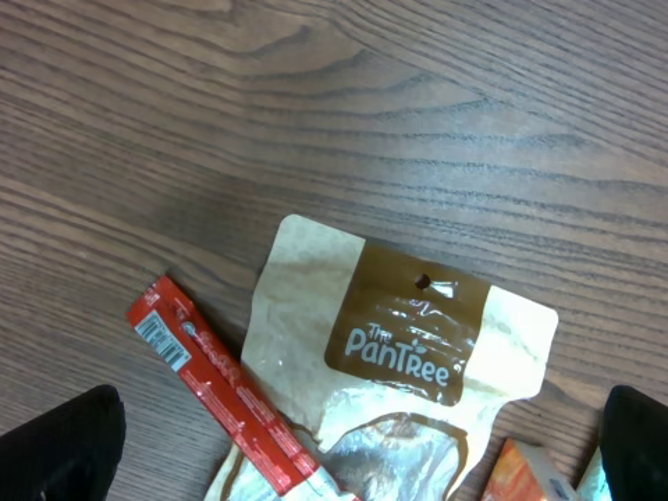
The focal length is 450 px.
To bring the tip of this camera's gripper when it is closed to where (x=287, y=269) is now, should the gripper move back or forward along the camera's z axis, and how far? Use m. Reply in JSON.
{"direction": "forward", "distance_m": 0.136}

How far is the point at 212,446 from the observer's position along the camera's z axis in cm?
25.7

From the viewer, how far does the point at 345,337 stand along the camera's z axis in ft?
0.723

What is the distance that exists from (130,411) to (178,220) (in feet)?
0.366

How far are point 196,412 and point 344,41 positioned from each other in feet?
0.692

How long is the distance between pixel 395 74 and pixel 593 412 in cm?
21.4

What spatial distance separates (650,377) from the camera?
241mm

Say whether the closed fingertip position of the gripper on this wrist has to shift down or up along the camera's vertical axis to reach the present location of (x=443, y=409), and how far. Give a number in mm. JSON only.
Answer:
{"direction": "down", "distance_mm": 44}

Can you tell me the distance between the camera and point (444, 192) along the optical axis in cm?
22.9

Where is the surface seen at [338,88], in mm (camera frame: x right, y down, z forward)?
(3, -80, 222)

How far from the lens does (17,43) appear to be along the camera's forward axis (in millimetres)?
224

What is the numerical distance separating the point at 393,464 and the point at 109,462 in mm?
165

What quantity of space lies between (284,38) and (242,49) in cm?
2.1

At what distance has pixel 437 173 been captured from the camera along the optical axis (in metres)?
0.228

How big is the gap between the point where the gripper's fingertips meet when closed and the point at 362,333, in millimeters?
126

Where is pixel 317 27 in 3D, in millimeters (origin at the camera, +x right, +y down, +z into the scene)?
(-7, -108, 218)

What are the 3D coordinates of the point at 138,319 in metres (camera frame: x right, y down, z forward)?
(-0.102, 0.036, 0.241)

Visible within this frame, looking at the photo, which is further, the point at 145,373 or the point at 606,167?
the point at 145,373

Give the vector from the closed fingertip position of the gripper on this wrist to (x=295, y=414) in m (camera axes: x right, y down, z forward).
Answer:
(-0.023, 0.049, 0.135)

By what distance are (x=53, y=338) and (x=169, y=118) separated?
13.4 centimetres

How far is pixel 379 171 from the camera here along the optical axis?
0.228 meters

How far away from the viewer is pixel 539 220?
23.0cm

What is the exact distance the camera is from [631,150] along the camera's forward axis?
0.729 ft

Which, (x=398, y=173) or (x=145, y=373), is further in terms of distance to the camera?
(x=145, y=373)
